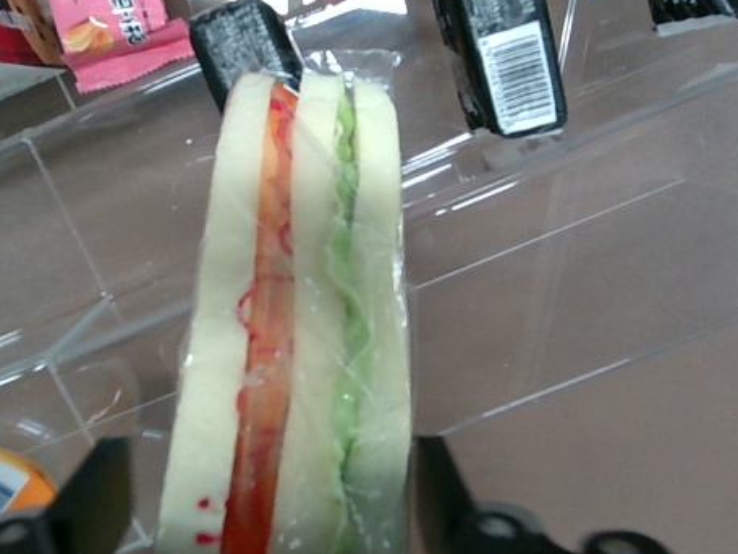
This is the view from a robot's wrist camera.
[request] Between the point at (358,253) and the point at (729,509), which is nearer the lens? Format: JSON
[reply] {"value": "point at (358,253)"}
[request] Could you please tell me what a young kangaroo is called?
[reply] A young kangaroo is called a joey.
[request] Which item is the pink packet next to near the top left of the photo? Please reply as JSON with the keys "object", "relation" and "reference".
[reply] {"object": "pink packet", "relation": "next to", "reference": "black packet"}
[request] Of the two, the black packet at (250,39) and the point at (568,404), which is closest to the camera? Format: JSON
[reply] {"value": "black packet at (250,39)"}
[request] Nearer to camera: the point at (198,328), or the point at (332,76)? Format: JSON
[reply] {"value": "point at (198,328)"}
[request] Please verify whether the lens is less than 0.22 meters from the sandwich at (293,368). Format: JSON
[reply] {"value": true}
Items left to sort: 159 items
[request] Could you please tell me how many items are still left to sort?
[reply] There are 159 items left to sort.
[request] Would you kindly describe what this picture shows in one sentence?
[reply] A plastic-wrapped sandwich with red and green fillings sits between two dark gripper fingers, above clear plastic trays or dividers with a few small packets nearby.
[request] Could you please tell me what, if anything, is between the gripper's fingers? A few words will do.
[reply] A wrapped sandwich
